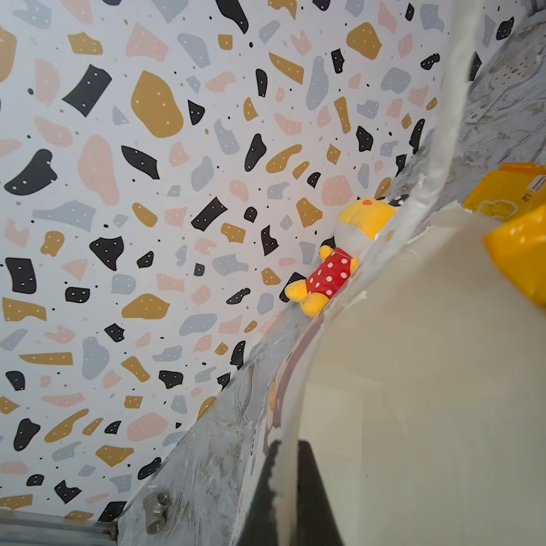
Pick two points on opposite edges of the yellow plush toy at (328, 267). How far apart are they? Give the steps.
Actual size ≈ 17.1 cm
Edges: (300, 306), (378, 200)
Size in the image = sqrt((378 - 300)^2 + (306 - 200)^2) = 132 px
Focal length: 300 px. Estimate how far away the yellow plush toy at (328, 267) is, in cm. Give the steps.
Distance from the camera = focal length * actual size / size in the image = 300 * 17.1 / 132 = 38.9 cm
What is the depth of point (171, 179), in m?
0.41
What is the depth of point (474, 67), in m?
0.56
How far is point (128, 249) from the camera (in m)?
0.42
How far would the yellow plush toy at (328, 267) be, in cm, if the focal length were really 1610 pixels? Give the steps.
Distance from the camera = focal length * actual size / size in the image = 1610 * 17.1 / 132 = 208.6 cm
